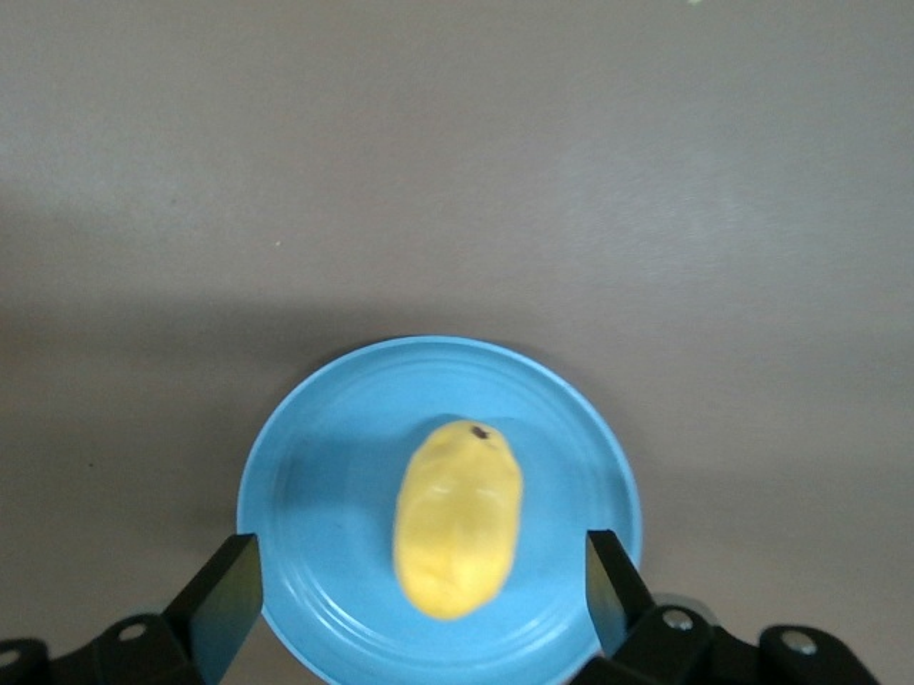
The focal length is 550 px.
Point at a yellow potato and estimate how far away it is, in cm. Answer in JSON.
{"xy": [459, 503], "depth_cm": 22.5}
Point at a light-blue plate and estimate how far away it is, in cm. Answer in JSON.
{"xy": [332, 453], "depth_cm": 28.5}
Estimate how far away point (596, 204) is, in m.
0.269
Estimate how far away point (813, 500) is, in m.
0.280
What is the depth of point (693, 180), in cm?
26.5
